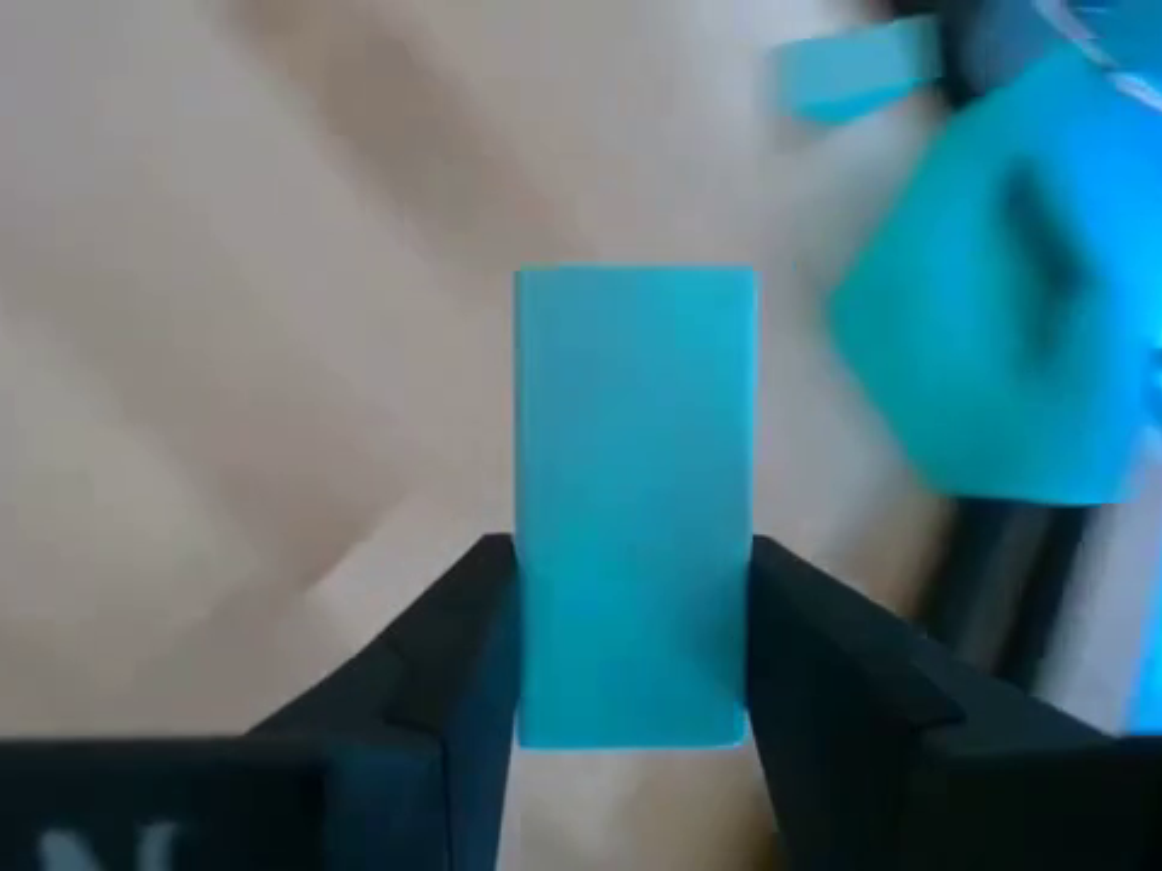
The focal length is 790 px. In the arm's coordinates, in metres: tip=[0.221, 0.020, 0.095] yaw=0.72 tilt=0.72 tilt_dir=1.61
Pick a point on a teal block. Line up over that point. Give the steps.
Teal block: pixel (630, 494)
Spot straight below the gripper: (626, 569)
Gap right in the picture ≈ -0.008 m
Gap up in the picture ≈ 0.009 m
Picture right, in the arm's axes = (cos(yaw), sin(yaw)) = (cos(0.72), sin(0.72)) = (0.752, 0.659)
Picture up, in the arm's axes = (-sin(yaw), cos(yaw)) = (-0.659, 0.752)
Move = gap right * picture right + gap up * picture up = -0.008 * (0.752, 0.659) + 0.009 * (-0.659, 0.752) = (-0.012, 0.001) m
New position = tip + move = (0.221, 0.020) + (-0.012, 0.001) = (0.209, 0.021) m
Distance to move = sqrt((-0.012)^2 + 0.001^2) = 0.012 m
Lined up before moving (within 0.02 m)? 0.012 < 0.02, so yes
